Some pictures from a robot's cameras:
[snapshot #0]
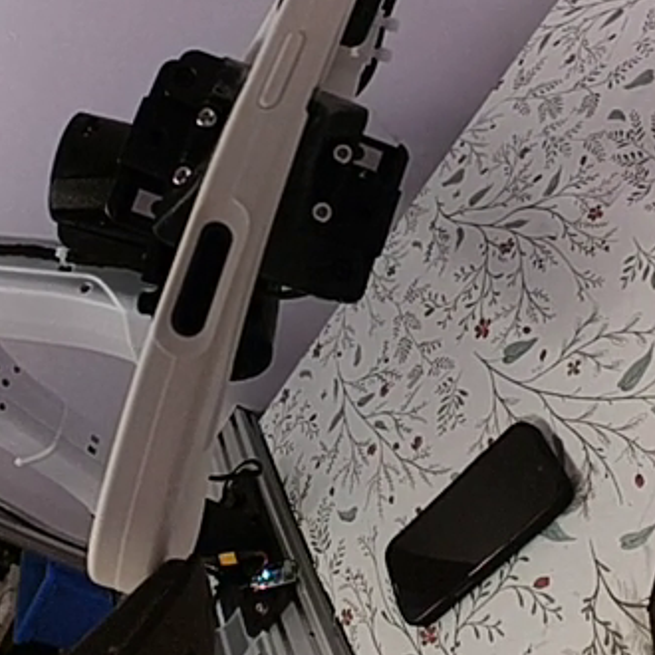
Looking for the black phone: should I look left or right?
right
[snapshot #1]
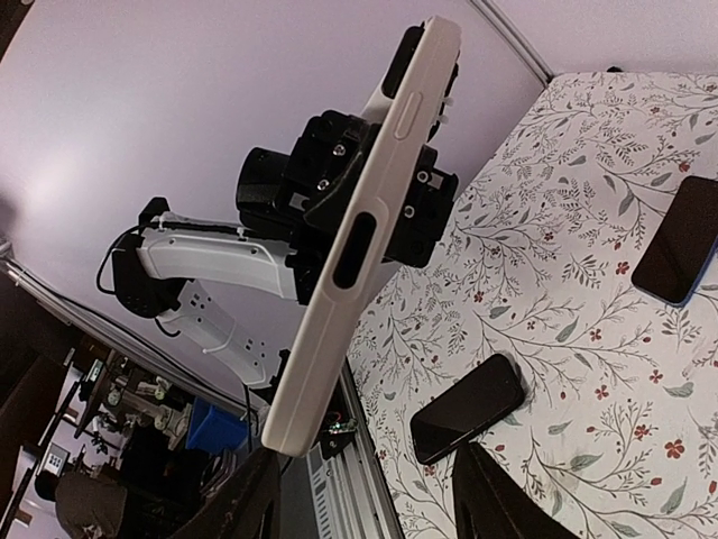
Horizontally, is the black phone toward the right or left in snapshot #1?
right
